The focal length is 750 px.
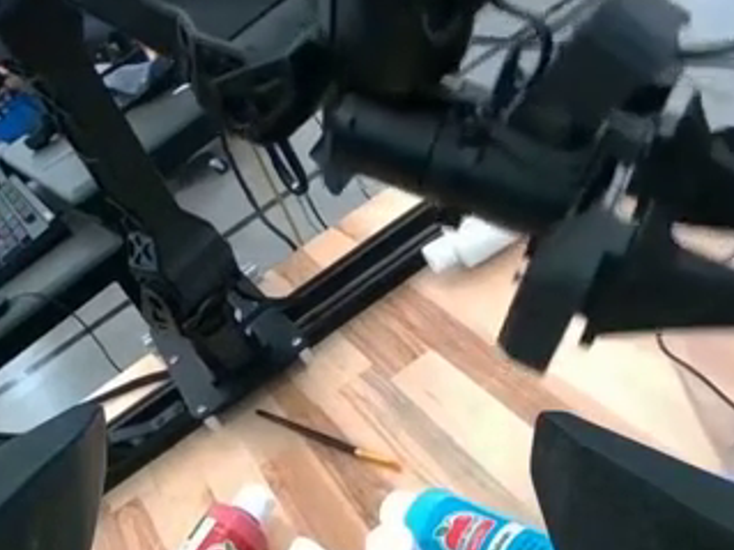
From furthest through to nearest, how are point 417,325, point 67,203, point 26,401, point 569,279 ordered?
1. point 26,401
2. point 67,203
3. point 417,325
4. point 569,279

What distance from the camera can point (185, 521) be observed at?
1.942ft

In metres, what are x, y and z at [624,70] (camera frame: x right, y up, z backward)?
(0.093, 0.075, -0.298)

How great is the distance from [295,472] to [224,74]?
1.119ft

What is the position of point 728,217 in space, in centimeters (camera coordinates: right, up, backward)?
(15.7, 2.5, -35.9)

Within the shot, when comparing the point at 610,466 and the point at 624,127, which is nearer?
the point at 610,466

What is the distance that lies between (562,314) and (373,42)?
0.127m

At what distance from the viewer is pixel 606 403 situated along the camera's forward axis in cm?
52.5

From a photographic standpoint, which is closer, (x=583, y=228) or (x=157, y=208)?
(x=583, y=228)

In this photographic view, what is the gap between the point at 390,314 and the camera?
2.314 feet

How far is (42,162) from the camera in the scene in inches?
46.49

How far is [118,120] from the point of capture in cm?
54.8

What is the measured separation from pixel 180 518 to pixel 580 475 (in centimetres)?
55.9

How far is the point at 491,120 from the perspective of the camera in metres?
0.324

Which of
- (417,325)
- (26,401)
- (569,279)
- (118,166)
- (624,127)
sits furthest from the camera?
(26,401)

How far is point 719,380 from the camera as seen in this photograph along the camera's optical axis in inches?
19.92

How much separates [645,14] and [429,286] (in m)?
0.432

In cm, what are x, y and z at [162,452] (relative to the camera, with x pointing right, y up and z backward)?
(-19.3, -16.6, -67.6)

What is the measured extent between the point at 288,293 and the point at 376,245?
0.110 m

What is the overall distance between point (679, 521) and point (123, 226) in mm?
575

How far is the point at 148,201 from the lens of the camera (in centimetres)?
58.1

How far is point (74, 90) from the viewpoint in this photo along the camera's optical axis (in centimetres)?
51.8

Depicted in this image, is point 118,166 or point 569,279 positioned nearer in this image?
point 569,279
